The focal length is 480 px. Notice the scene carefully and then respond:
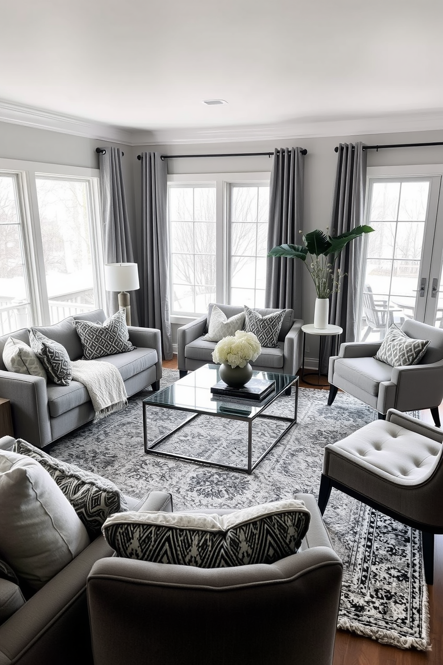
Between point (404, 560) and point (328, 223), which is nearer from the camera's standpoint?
point (404, 560)

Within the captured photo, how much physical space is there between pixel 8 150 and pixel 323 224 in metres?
3.21

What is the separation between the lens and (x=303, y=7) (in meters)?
2.12

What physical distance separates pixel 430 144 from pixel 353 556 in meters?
3.89

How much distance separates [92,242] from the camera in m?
5.51

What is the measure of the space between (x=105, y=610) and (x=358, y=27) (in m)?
2.65

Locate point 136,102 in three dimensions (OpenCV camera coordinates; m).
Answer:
(-0.71, -1.92, 3.98)

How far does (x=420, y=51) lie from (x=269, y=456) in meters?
2.74

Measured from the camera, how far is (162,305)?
599cm

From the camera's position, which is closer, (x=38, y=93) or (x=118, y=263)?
(x=38, y=93)

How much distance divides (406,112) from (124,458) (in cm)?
395

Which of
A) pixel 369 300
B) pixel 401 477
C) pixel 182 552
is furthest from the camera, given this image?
pixel 369 300

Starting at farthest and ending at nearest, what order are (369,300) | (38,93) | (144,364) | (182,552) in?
(369,300) → (144,364) → (38,93) → (182,552)

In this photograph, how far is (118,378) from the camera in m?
4.07

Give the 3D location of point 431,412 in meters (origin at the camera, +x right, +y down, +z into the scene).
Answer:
(1.78, 0.68, 4.05)

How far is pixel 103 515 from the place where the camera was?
163 centimetres

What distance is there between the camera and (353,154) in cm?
489

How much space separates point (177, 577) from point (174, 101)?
376cm

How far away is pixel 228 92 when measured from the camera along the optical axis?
3637 mm

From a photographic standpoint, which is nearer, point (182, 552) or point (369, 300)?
point (182, 552)

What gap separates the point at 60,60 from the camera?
2.86m

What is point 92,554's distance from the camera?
60.5 inches

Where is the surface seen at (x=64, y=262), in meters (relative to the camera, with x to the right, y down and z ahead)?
(-1.69, -0.76, 5.16)
